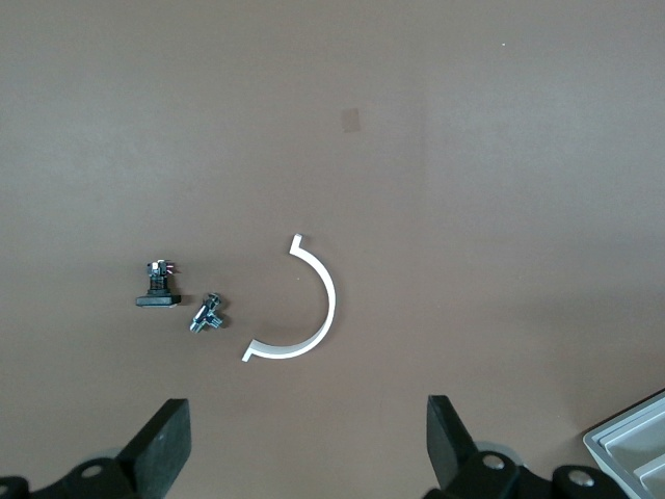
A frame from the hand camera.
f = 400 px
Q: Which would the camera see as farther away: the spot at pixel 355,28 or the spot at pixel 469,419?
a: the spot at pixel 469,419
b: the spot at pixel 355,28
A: a
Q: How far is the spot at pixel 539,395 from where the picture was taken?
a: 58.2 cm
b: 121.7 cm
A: a
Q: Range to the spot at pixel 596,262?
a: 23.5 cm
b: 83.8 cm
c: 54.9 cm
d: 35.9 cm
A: c
